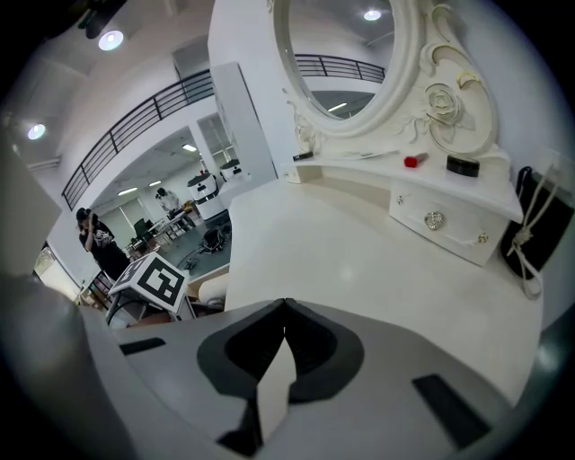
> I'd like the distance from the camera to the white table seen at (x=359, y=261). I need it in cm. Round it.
Roughly 16 cm from the viewpoint.
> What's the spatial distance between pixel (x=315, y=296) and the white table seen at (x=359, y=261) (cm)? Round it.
Roughly 7 cm.
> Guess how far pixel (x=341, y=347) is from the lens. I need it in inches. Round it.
It's about 2 in away.
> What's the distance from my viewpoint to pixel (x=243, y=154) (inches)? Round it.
Roughly 43 in from the viewpoint.
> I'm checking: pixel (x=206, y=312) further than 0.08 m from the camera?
Yep
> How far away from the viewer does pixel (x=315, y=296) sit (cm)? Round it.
It's roughly 15 cm from the lens.
